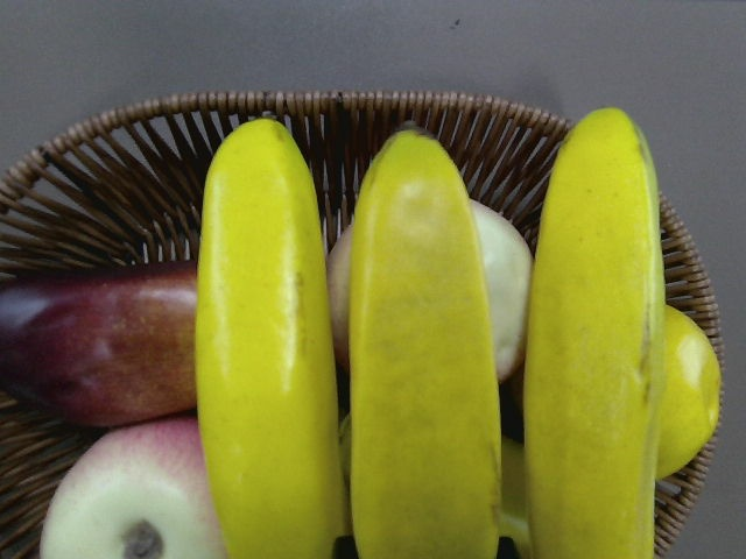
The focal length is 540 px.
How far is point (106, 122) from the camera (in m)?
0.191
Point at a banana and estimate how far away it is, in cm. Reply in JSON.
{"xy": [595, 361], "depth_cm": 14.9}
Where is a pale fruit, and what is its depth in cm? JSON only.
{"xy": [133, 500], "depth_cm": 17.2}
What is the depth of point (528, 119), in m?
0.207
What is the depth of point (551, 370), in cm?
15.6
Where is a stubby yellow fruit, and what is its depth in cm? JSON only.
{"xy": [690, 412], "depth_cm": 18.0}
